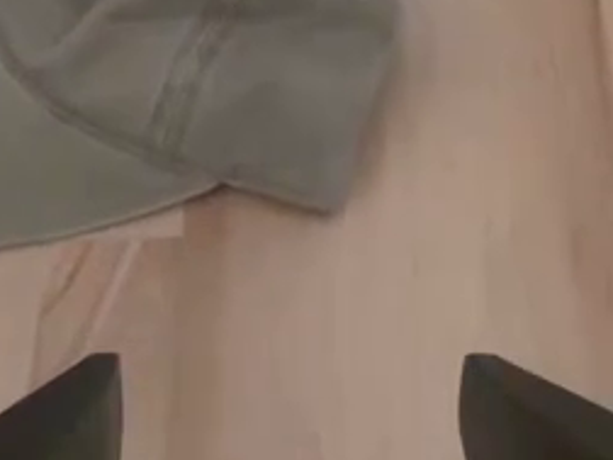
quick q: pixel (385, 188) farther from cam than pixel (108, 405)? (yes/no) Answer: yes
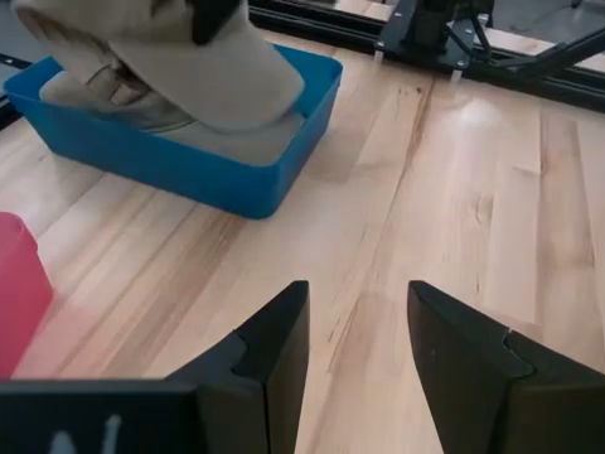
quick q: pixel (590, 97) farther from cam than pixel (477, 314)? (yes/no) Answer: yes
